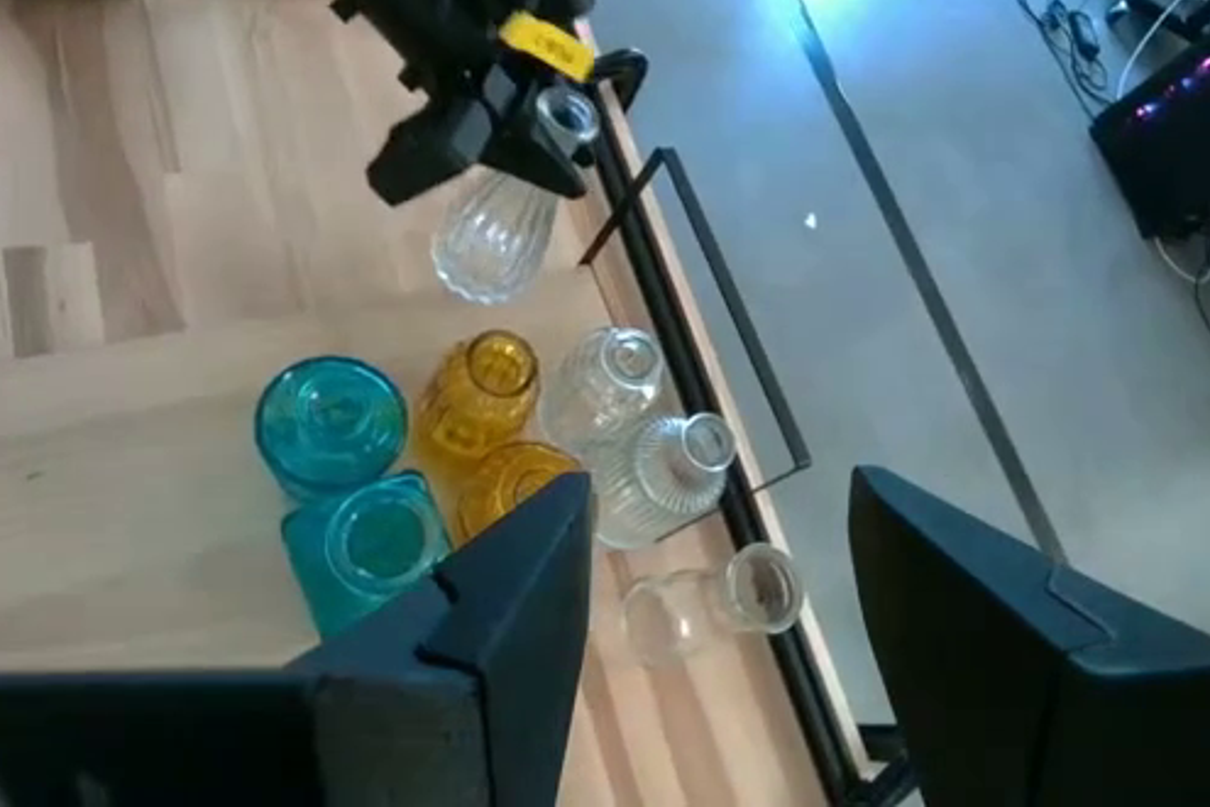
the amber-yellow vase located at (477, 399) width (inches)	2.1
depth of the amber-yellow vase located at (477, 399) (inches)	15.5
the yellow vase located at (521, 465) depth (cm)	39.2
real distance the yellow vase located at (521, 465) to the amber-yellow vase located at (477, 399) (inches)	1.5
